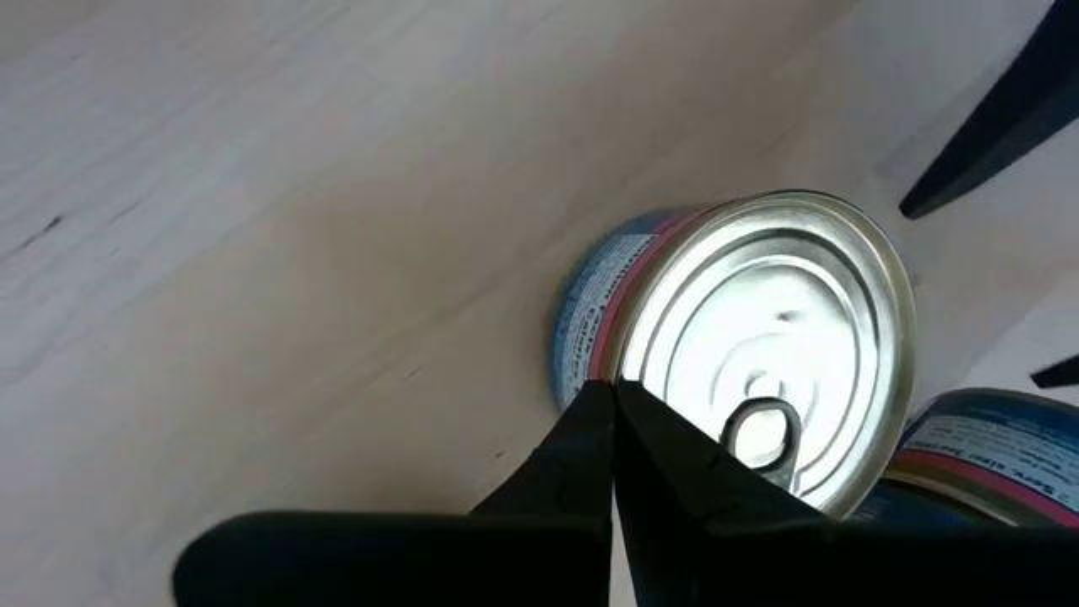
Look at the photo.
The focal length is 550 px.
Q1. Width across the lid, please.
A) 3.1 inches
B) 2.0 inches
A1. B) 2.0 inches

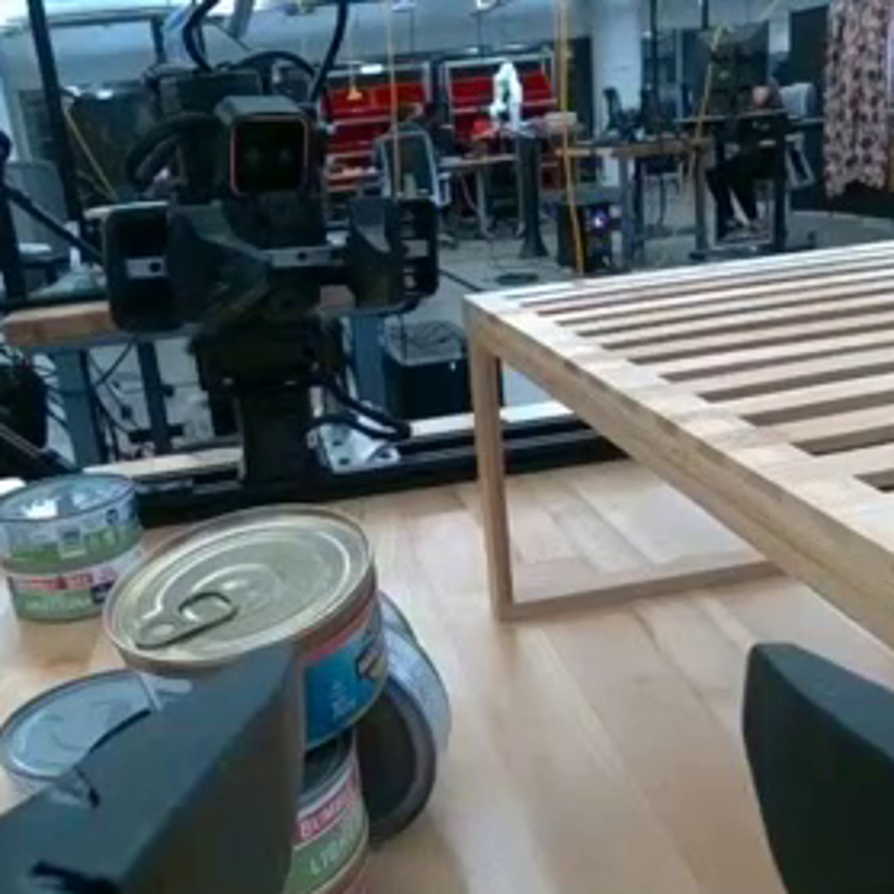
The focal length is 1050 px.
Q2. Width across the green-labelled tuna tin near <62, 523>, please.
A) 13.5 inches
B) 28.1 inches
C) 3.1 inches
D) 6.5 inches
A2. C) 3.1 inches

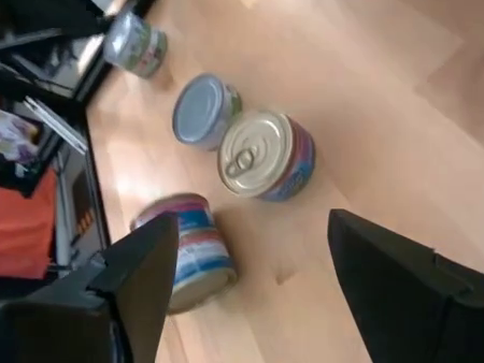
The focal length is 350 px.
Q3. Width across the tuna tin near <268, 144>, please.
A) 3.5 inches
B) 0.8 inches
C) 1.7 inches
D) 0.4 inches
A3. A) 3.5 inches

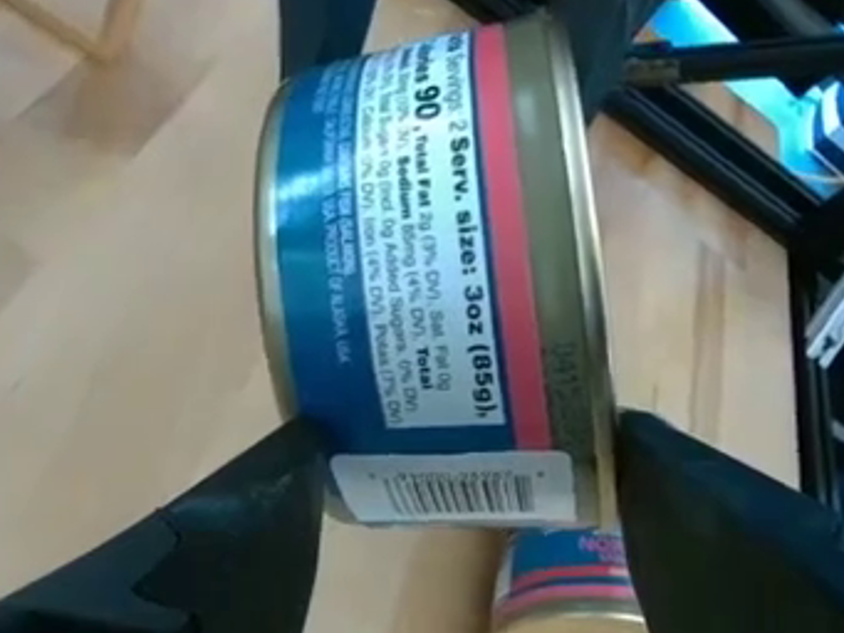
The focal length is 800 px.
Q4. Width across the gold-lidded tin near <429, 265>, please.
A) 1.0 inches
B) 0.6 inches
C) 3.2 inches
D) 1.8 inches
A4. D) 1.8 inches

